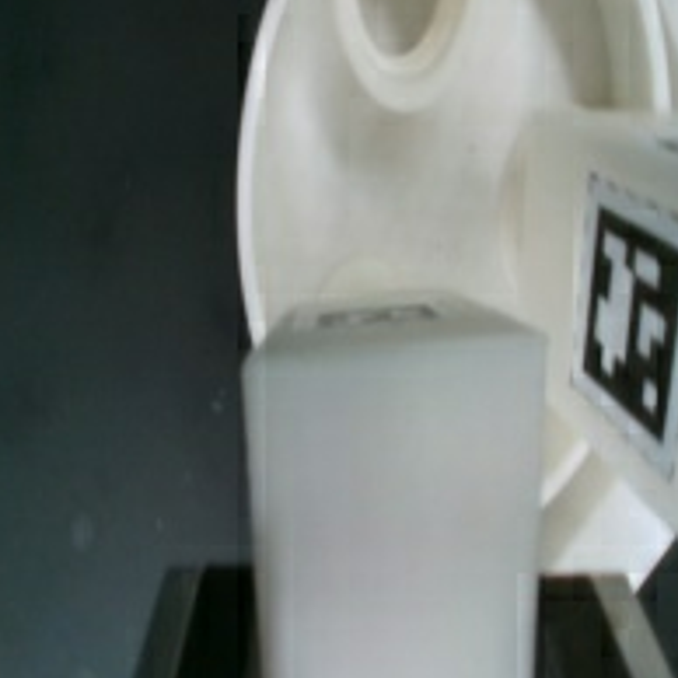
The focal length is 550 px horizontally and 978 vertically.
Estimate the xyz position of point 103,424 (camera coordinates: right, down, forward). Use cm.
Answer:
(-6.8, 1.4, 16.2)

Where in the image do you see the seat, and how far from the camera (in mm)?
[344,193], 144 mm

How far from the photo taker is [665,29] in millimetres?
121

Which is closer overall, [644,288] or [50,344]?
[644,288]

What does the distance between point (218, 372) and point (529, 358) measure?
10.8 cm

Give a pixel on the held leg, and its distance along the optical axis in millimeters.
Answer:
(393, 491), 73 millimeters

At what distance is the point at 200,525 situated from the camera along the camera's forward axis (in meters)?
0.170

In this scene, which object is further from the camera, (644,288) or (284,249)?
(284,249)

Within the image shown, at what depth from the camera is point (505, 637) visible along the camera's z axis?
3.00 inches

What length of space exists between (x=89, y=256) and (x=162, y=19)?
4.2 centimetres

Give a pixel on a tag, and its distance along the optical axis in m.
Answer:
(644, 281), 0.096 m

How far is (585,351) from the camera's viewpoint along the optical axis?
11.2 centimetres

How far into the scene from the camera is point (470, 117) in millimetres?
142

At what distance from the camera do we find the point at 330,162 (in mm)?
142

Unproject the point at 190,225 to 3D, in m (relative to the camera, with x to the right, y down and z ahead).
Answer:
(-0.041, -0.018, 0.153)

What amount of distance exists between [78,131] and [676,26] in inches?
5.74

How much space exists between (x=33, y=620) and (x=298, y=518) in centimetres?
13.6

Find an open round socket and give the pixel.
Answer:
[400, 8]

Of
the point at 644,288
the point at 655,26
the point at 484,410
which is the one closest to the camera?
the point at 484,410

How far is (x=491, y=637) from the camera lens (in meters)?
0.076

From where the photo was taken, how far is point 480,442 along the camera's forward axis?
0.073m
